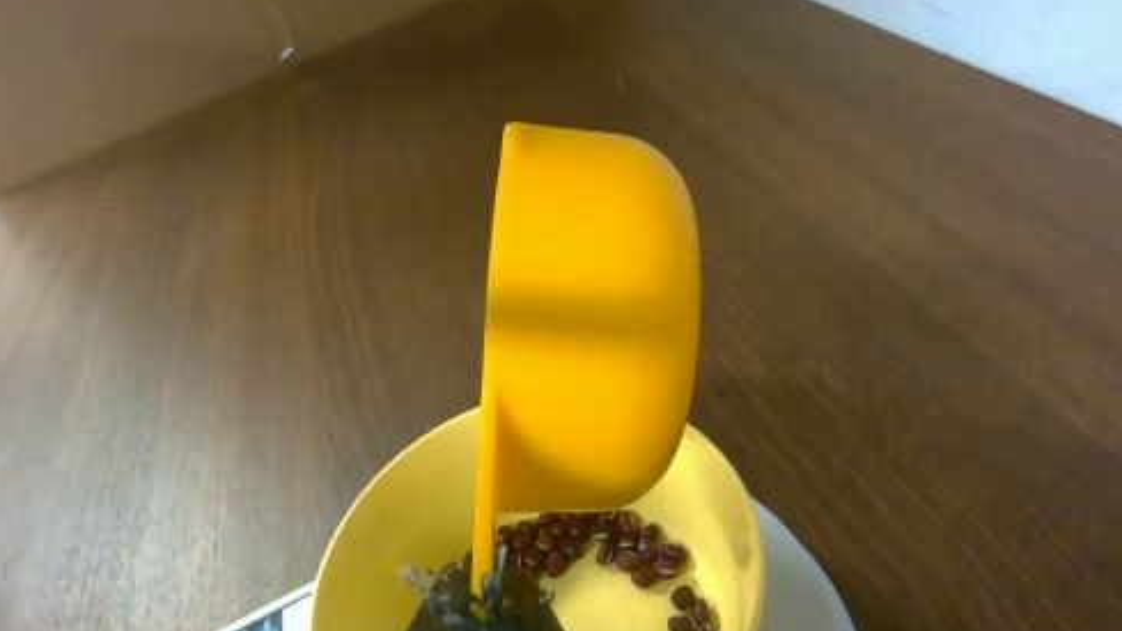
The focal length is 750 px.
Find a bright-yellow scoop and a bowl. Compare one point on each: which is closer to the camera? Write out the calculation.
Bright-yellow scoop: pixel (597, 253), depth ≈ 10.1 cm
Bowl: pixel (407, 519), depth ≈ 23.5 cm
Depths: 10.1 < 23.5
Answer: bright-yellow scoop
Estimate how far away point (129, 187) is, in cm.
73.6
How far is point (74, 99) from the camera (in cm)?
82.4
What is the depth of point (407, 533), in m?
0.234
